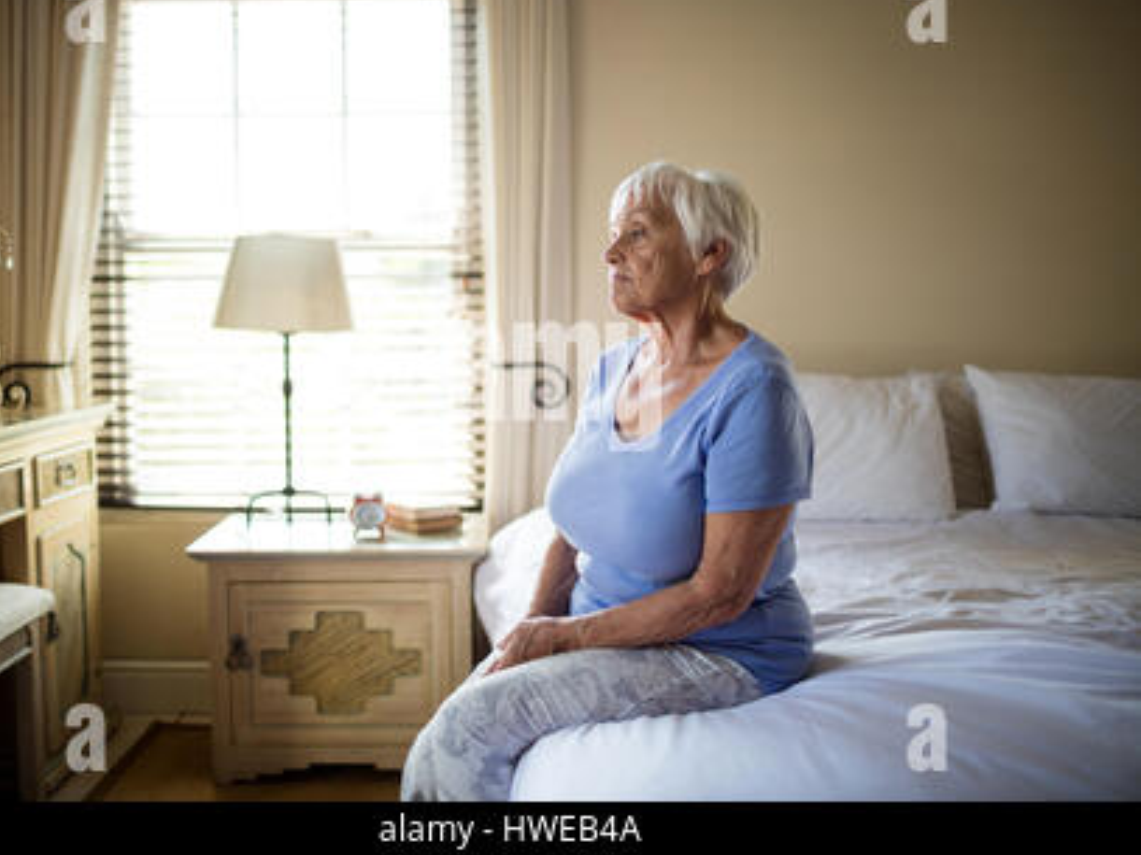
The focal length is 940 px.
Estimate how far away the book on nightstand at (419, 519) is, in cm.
255.3
